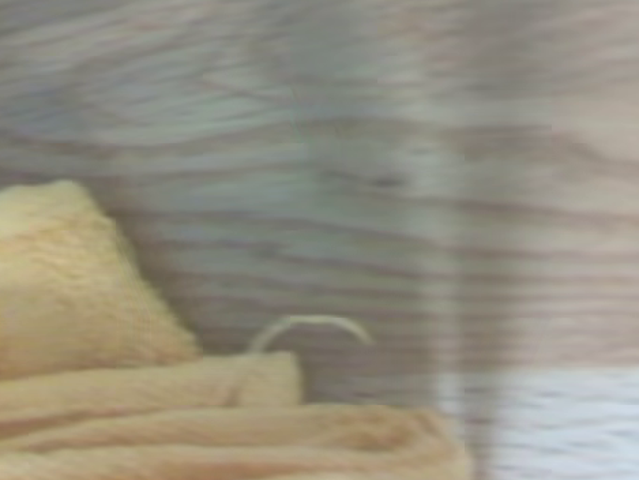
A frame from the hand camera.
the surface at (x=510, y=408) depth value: 0.155 metres
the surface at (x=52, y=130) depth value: 0.159 metres
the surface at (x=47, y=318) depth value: 0.151 metres
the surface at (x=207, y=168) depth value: 0.157 metres
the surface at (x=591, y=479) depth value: 0.155 metres
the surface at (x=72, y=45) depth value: 0.157 metres
